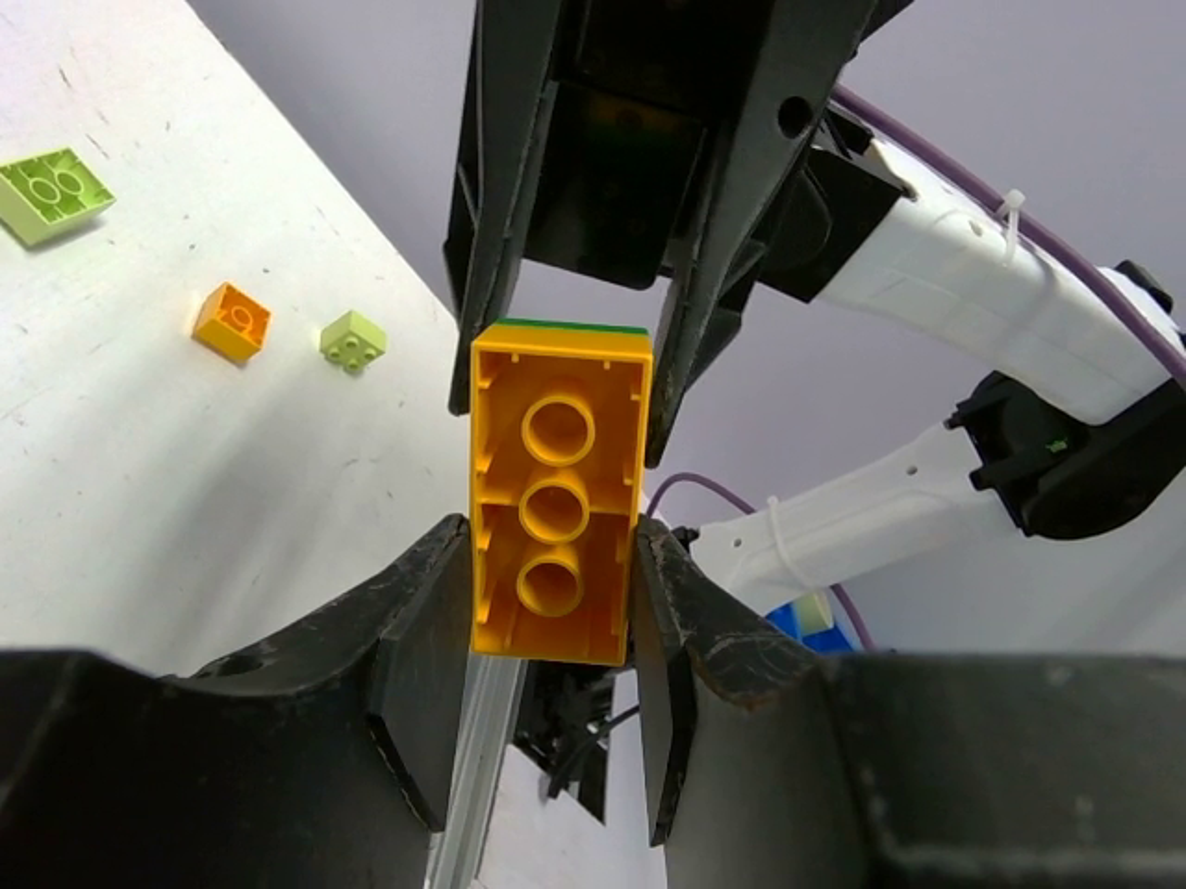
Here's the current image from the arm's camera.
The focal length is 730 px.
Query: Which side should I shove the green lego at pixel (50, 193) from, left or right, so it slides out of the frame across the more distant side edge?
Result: left
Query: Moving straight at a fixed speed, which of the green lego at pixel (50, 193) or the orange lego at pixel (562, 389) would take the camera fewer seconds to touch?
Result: the orange lego
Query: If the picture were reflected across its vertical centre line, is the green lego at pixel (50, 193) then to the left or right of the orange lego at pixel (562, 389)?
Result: right
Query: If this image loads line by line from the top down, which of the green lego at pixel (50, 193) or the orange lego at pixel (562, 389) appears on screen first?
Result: the green lego
